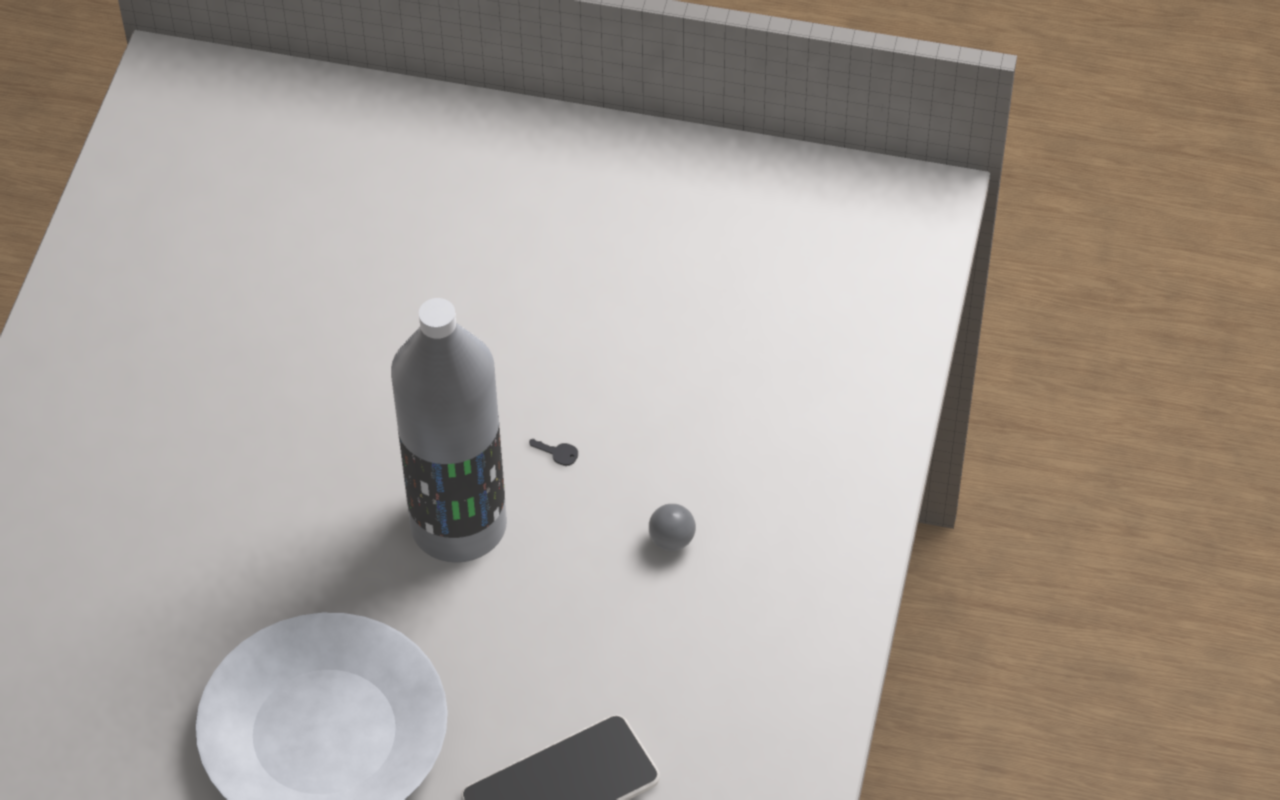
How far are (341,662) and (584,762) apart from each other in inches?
9.33

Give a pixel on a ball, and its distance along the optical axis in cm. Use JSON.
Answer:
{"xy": [672, 527], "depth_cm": 274.6}

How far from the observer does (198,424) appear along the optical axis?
2865 millimetres

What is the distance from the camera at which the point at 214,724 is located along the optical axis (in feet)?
8.71

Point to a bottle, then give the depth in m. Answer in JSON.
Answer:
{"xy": [449, 437], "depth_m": 2.616}

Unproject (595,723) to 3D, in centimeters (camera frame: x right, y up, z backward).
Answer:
(-3.8, -27.9, -266.5)

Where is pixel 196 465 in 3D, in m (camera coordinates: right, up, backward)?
(-0.408, -0.060, -2.838)

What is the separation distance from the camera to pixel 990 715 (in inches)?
133.82

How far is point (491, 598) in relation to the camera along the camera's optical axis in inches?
108.28

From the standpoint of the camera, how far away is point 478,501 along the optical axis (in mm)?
2706

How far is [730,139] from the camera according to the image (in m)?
3.06

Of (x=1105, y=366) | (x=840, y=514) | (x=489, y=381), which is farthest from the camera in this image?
(x=1105, y=366)

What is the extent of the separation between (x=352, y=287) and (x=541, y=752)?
1.799 ft

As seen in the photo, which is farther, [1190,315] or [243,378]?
[1190,315]

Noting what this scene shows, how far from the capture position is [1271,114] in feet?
12.82

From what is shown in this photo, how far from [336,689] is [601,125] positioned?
27.12 inches

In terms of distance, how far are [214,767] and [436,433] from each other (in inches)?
13.47

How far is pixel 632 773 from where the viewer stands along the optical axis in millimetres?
2635

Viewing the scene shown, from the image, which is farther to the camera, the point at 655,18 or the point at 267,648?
the point at 655,18
